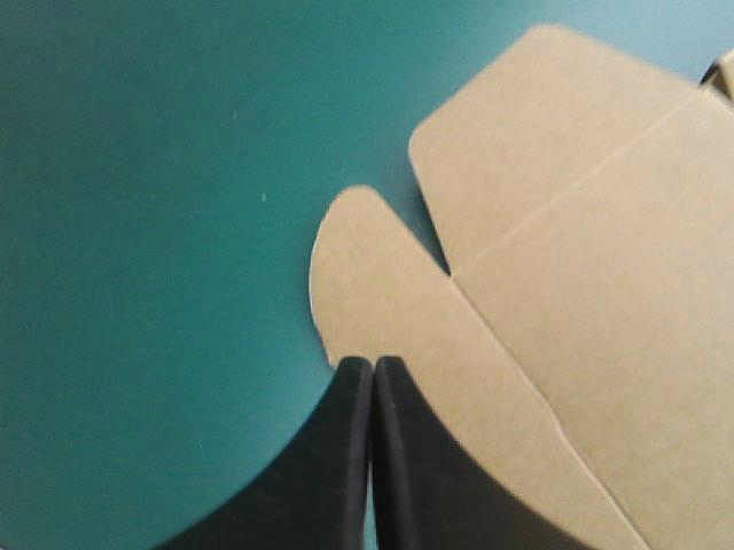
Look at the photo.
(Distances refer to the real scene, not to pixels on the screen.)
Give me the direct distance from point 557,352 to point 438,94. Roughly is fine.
approx 21 cm
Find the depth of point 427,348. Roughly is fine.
Close to 36 cm.
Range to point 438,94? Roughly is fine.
The depth is 43 cm.
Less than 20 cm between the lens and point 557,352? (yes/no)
no
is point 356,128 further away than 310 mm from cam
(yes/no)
yes
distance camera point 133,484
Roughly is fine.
Depth: 37 cm.
